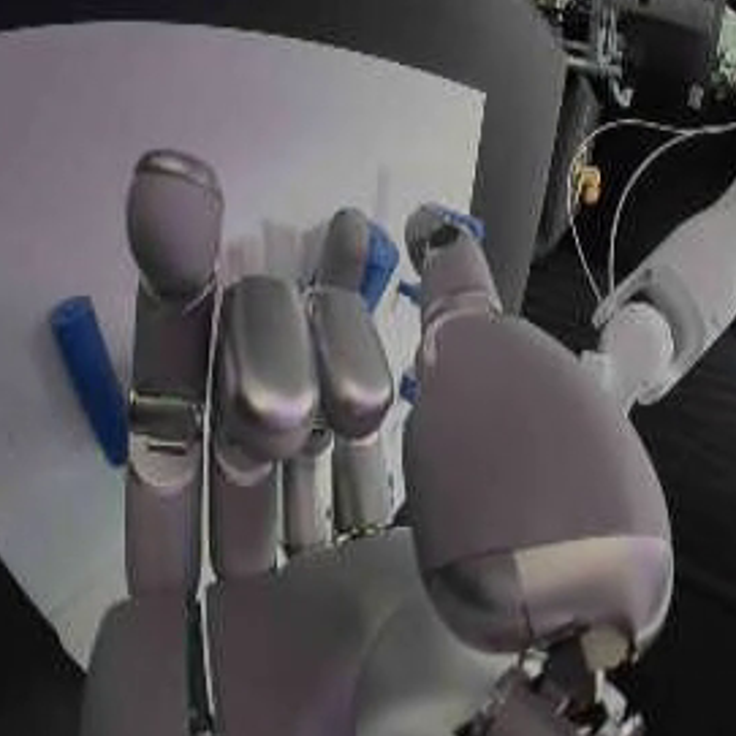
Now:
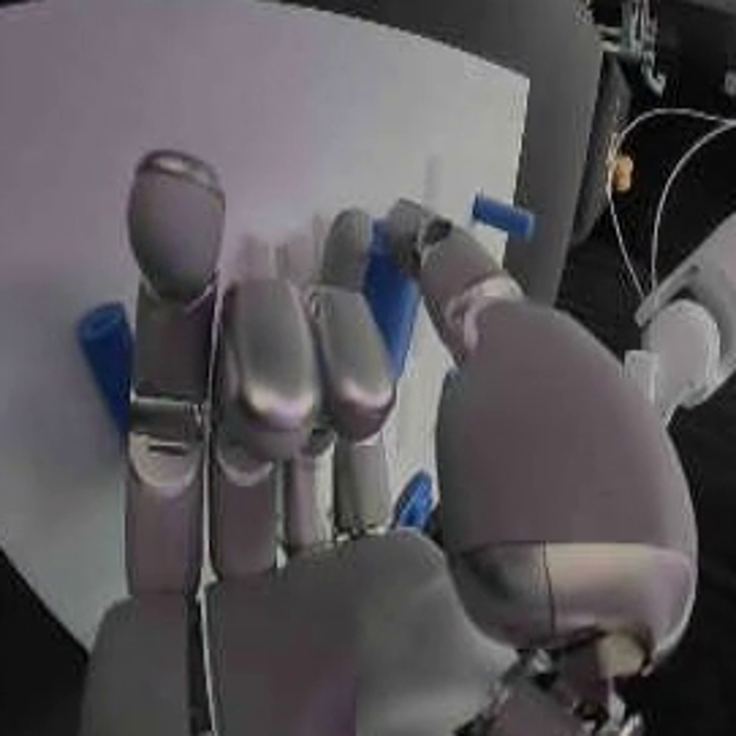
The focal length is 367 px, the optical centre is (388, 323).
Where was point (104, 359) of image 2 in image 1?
[77, 353]
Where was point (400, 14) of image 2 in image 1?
[358, 37]
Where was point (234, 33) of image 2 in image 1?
[204, 58]
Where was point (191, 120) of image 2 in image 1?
[164, 138]
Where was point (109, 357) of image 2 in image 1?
[82, 350]
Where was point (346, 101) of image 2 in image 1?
[305, 120]
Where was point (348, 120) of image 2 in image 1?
[308, 137]
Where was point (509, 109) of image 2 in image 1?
[465, 123]
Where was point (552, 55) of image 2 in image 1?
[507, 71]
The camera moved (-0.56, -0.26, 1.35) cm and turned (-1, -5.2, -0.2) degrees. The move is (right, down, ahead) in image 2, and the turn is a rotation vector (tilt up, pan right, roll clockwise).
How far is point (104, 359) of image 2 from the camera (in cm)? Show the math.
In image 1: (77, 353)
Lens distortion: too large to triangulate
Depth by eye ≈ 8.2 cm
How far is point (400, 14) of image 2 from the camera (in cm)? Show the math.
In image 1: (358, 37)
Lens distortion: too large to triangulate
Depth by eye ≈ 15.3 cm
